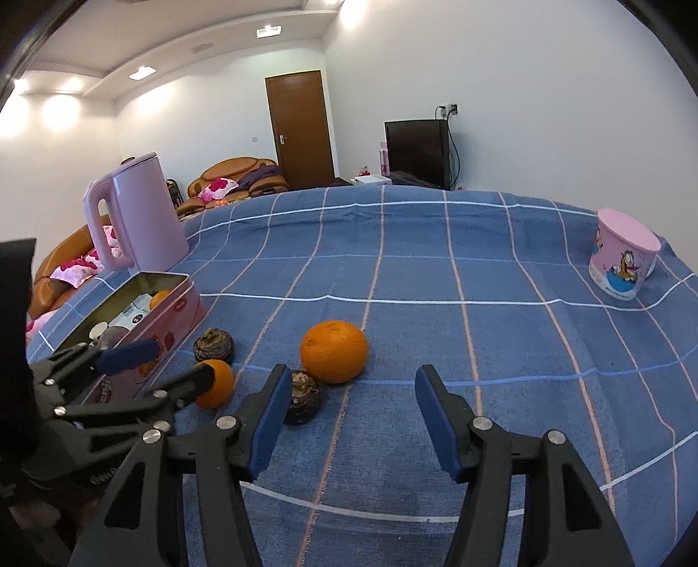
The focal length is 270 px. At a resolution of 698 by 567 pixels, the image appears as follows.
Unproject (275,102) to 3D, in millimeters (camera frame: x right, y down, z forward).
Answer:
(-1163, -3009, 3151)

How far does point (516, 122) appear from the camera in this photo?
0.863 metres

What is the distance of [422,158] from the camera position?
1.503 m

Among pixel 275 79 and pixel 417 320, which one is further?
pixel 275 79

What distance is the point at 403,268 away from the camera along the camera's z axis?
294 mm

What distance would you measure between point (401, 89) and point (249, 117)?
2.691 meters

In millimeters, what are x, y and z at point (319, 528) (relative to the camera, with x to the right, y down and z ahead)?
(-17, 117, 99)

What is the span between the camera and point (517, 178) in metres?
1.012

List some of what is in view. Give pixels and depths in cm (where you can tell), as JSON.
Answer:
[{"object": "dark fruit", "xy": [306, 395], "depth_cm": 15.4}, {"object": "larger orange", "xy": [334, 351], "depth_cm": 16.6}, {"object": "pink cartoon cup", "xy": [624, 257]}]

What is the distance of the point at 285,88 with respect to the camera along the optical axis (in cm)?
307.1

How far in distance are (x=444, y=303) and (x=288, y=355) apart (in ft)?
0.474

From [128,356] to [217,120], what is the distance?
14.349 ft

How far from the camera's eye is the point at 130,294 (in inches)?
11.12

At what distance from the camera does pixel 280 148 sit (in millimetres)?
3579

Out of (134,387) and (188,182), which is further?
(188,182)

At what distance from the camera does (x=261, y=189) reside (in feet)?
9.550

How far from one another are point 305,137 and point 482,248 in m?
4.229

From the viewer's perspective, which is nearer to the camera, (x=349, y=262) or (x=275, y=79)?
(x=349, y=262)
